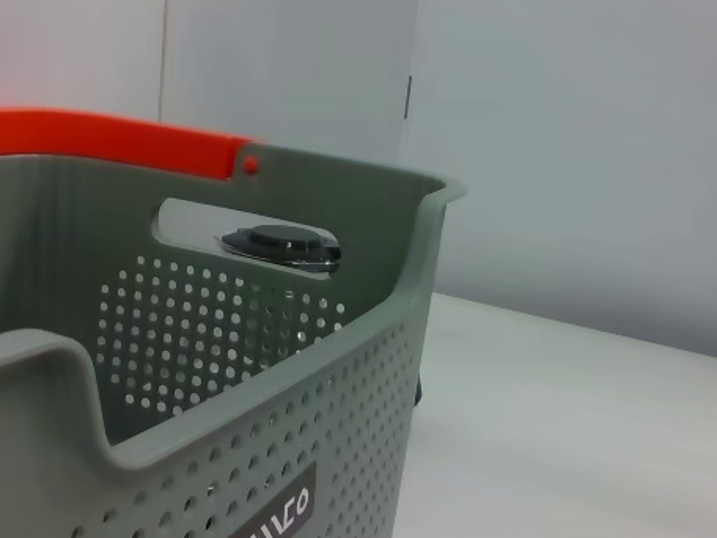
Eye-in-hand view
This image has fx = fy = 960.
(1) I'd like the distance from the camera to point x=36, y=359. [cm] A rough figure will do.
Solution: 18 cm
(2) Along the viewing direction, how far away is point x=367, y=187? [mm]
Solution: 461 mm
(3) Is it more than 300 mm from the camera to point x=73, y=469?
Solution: no
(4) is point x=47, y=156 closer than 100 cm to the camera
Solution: yes
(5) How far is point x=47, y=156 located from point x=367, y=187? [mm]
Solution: 179 mm
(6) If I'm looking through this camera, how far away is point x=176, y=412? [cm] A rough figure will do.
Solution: 53 cm
